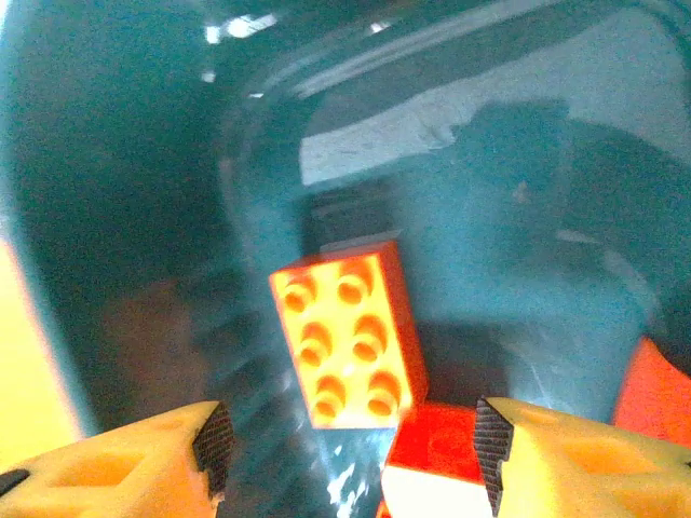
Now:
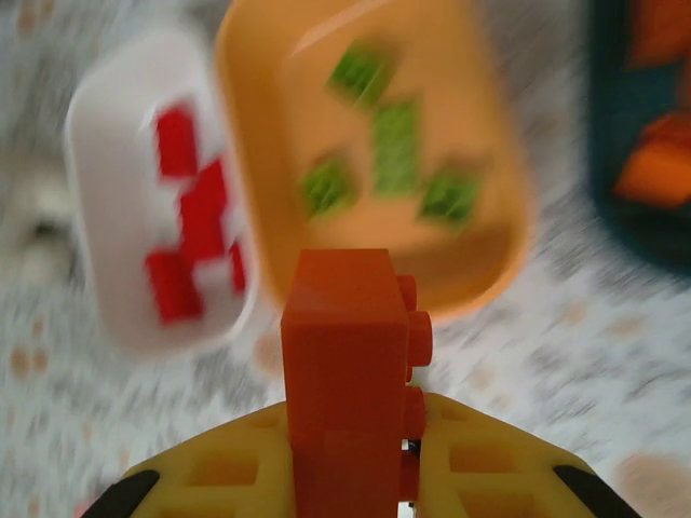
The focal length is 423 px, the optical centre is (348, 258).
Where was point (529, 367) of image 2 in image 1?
out of view
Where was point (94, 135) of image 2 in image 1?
out of view
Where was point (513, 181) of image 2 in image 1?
out of view
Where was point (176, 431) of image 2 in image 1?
out of view
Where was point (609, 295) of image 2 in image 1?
out of view
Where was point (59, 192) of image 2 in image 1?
out of view
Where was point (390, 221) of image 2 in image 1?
out of view
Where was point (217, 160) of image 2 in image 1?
out of view
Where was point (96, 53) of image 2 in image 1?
out of view
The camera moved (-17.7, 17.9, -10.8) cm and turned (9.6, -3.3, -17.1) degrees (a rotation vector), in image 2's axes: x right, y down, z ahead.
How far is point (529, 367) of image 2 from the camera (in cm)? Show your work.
Same point in image 1: out of view, so can't triangulate
Estimated depth: about 26.3 cm
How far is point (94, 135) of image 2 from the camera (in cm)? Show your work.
Same point in image 1: out of view, so can't triangulate
Estimated depth: about 36.4 cm
